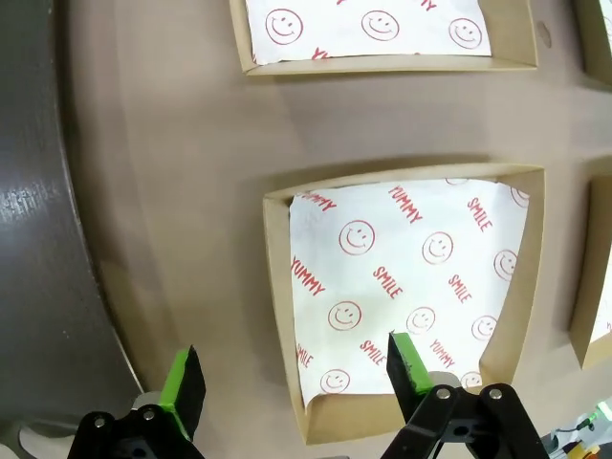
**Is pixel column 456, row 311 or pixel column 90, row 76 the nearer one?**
pixel column 90, row 76

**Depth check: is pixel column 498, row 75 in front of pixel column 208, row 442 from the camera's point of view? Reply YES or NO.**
YES.

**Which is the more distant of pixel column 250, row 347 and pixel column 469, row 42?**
pixel column 250, row 347

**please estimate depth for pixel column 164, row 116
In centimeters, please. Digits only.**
14.6

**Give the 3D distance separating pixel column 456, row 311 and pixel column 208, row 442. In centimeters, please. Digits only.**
18.8

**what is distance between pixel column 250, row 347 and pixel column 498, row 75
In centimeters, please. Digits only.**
20.2

